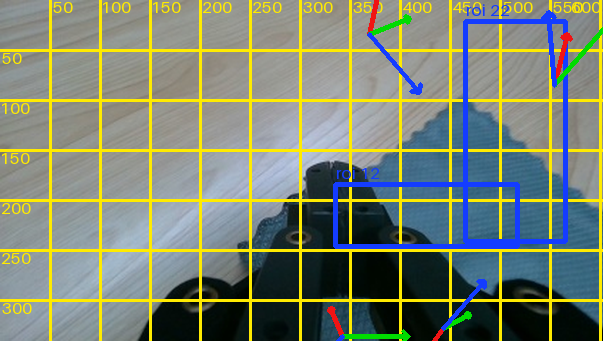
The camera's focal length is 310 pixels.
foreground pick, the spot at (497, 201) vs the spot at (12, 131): the spot at (12, 131)
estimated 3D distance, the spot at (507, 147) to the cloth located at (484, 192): 4.2 cm
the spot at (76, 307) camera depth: 11.6 cm
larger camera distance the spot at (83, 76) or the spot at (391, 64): the spot at (391, 64)
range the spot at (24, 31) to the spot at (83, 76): 4.5 cm
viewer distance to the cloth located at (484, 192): 17.2 cm
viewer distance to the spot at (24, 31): 16.8 cm
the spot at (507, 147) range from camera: 19.1 cm
